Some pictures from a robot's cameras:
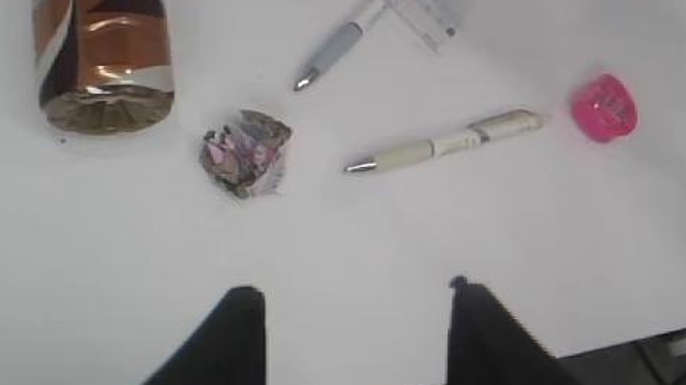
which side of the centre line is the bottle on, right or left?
left

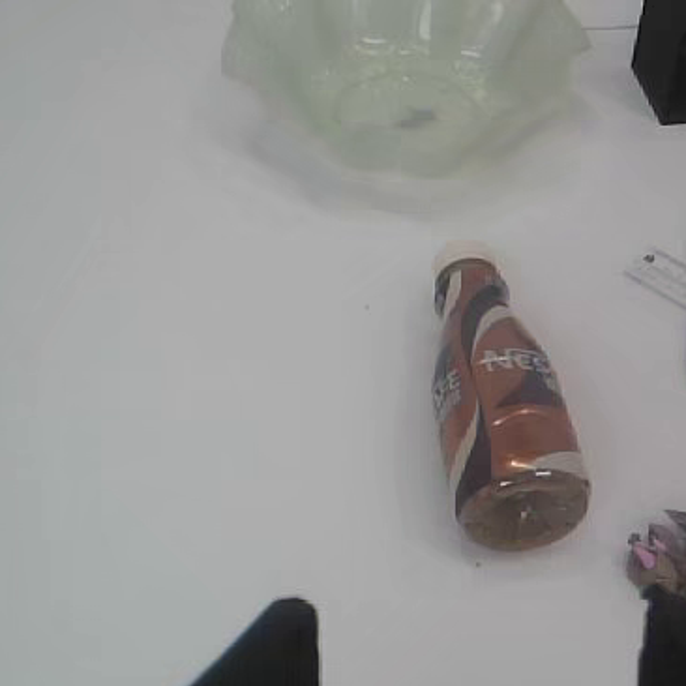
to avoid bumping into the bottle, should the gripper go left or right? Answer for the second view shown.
left

